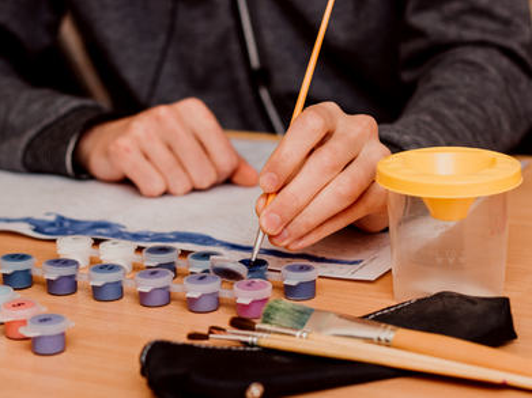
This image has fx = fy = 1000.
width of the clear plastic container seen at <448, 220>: 8.1cm
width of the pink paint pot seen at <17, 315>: 2.3cm
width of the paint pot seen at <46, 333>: 2.2cm
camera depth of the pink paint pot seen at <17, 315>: 55.4cm
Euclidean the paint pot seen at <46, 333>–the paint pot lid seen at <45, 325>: 0.5cm
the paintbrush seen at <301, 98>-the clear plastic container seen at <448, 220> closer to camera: the clear plastic container
